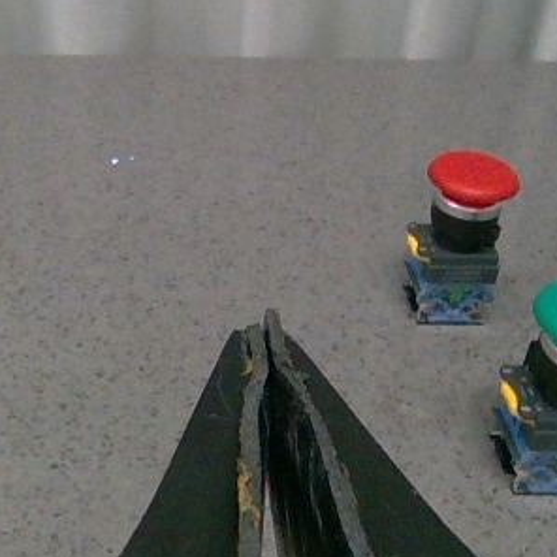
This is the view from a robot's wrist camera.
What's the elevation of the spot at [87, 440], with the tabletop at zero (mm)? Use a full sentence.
Relative to the tabletop, the height of the spot at [87, 440] is 0 mm.
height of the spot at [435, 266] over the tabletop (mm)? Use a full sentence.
The spot at [435, 266] is 34 mm above the tabletop.
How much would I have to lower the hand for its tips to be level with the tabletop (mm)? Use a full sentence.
The tool tip's height over the tabletop is 164 mm.
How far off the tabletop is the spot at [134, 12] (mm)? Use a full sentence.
Measured up from the tabletop, the spot at [134, 12] is at 42 mm.
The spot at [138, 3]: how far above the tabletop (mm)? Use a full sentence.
Measured up from the tabletop, the spot at [138, 3] is at 50 mm.
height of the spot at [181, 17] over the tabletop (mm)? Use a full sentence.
Measured up from the tabletop, the spot at [181, 17] is at 38 mm.
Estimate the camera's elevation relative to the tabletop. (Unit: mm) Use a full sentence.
The lens's height over the tabletop is 233 mm.
